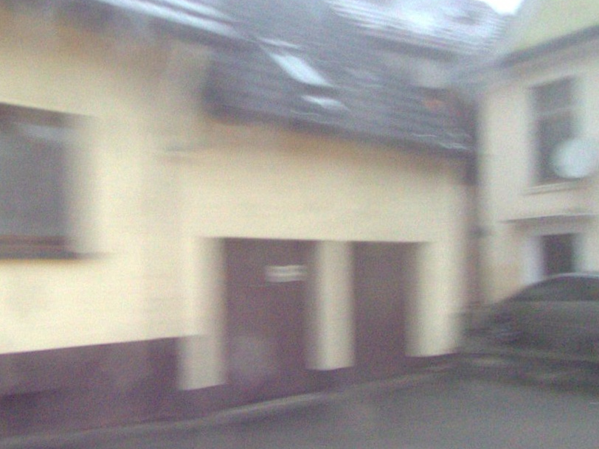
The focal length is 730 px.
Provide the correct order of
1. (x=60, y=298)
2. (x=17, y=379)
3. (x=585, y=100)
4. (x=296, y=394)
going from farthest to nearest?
(x=585, y=100)
(x=296, y=394)
(x=60, y=298)
(x=17, y=379)

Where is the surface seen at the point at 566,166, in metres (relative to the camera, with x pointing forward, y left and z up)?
(17.42, -5.63, 1.15)

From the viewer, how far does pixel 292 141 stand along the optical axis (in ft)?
31.0

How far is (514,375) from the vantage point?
37.7 ft

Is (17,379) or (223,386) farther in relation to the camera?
(223,386)

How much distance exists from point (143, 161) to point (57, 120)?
1.04m

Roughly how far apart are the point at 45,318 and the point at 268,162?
3612mm

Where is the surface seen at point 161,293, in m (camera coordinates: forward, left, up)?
(7.64, 1.46, -0.70)

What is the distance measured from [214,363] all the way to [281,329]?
1461 millimetres

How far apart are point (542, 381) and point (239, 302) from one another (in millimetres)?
5323

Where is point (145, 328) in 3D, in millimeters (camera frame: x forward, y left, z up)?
(7435, 1585, -1032)

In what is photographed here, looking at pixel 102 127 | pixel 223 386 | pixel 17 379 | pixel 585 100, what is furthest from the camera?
pixel 585 100

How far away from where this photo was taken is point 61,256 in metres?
6.68

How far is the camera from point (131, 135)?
748 cm

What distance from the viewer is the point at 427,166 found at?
12.0 meters

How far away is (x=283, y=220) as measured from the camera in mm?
9275

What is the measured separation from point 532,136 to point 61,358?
14952 mm

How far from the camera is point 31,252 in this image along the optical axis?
6342 millimetres

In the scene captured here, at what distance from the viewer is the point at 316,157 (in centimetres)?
983

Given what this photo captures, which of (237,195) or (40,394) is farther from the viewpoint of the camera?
(237,195)

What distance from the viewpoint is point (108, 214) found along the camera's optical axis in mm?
7176

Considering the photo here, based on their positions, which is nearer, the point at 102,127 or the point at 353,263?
the point at 102,127

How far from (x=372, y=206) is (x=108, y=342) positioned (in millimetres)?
4905
